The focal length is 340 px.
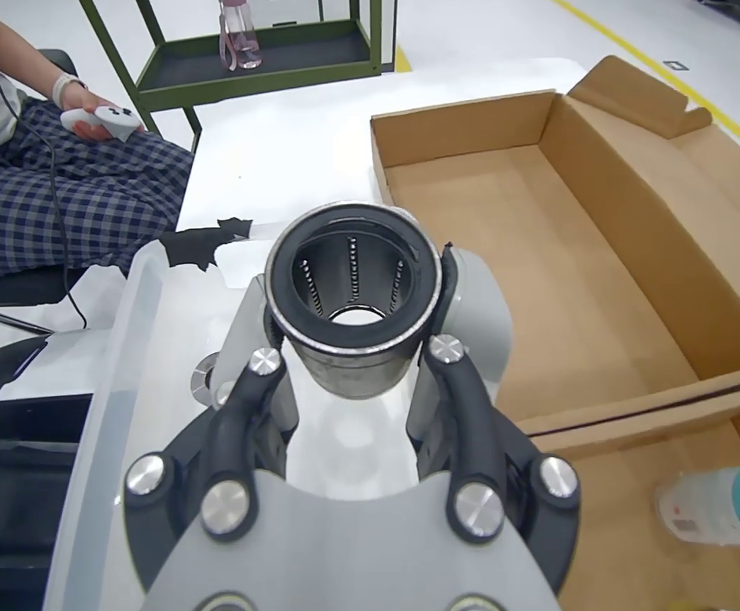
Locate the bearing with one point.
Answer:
(351,312)

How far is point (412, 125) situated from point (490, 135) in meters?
0.097

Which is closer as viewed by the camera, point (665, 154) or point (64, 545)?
point (64, 545)

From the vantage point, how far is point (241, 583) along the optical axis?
0.052 m

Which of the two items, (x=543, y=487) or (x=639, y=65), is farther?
(x=639, y=65)

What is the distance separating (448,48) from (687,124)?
1918mm

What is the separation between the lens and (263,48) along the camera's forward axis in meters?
0.948

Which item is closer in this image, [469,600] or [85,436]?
[469,600]

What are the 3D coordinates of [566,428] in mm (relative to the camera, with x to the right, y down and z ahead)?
(106, 67, 186)

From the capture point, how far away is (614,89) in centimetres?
34.5

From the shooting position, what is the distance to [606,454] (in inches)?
9.20

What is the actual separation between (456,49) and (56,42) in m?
2.849

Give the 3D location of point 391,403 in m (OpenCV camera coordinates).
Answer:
(0.014, 0.075, 0.265)

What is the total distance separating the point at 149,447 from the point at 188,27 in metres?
2.901

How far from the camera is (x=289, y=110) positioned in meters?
0.476

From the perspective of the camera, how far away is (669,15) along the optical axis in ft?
6.920

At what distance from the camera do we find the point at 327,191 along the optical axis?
0.385 m

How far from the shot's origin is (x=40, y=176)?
46.4cm
